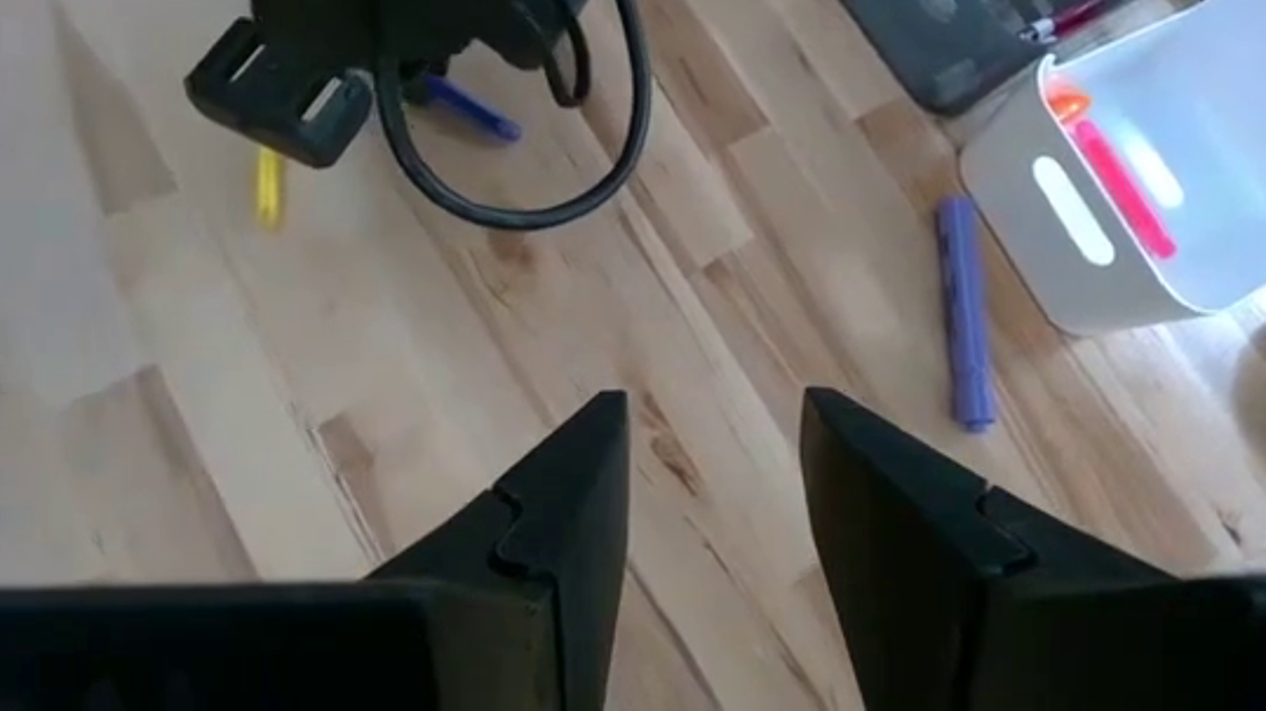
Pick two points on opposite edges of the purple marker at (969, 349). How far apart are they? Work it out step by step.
Real size ≈ 12.2 cm
Endpoints: (956, 196), (977, 432)
Size in the image = √((977 − 956)² + (432 − 196)²) = 237 px
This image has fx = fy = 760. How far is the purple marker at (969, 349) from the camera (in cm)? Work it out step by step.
Depth = focal length × real size / size in the image = 760 × 12.2 / 237 = 39.1 cm
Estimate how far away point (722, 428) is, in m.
0.355
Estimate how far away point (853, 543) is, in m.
0.084
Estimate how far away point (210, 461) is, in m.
0.309
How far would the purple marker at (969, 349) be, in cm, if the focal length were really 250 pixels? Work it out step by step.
Depth = focal length × real size / size in the image = 250 × 12.2 / 237 = 12.9 cm
